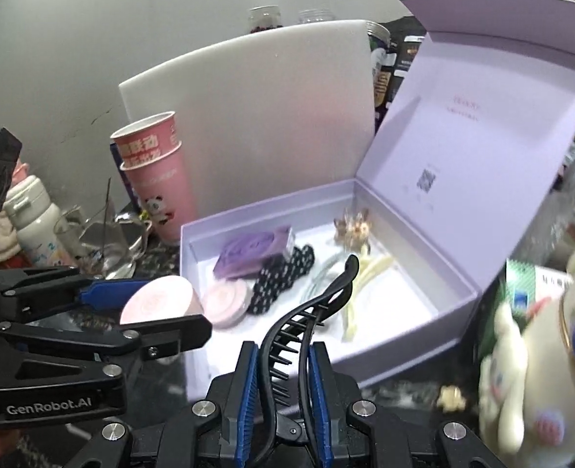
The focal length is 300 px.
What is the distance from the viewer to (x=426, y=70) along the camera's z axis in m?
0.279

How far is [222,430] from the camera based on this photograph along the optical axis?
64mm

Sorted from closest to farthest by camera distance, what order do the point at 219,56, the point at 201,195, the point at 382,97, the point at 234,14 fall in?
1. the point at 219,56
2. the point at 382,97
3. the point at 201,195
4. the point at 234,14

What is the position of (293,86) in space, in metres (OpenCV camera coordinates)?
(0.007, -0.168, 0.313)

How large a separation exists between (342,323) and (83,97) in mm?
848

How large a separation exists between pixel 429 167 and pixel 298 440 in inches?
10.06

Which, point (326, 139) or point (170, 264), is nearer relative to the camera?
point (326, 139)

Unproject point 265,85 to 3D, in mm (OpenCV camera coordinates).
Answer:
(-25, -172, 317)

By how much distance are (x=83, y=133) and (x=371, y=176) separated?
0.806 m

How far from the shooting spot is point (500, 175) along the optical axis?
0.621ft

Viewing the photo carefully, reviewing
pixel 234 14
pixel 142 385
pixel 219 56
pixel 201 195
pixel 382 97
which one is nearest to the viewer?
pixel 142 385

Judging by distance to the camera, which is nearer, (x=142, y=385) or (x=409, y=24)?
(x=142, y=385)

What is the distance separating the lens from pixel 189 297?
0.154 m

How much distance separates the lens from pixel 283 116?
337mm

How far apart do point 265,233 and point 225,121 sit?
0.150 meters

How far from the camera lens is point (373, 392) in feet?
0.664

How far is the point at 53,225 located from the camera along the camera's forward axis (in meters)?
0.313

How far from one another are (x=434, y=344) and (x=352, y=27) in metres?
0.316

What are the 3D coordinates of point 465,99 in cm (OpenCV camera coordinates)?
(16.6, -13.2, 22.9)

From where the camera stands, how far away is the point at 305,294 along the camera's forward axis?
0.293 m

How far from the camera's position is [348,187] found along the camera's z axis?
371 mm

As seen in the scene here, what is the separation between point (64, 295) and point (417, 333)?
0.231 metres

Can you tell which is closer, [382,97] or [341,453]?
[341,453]
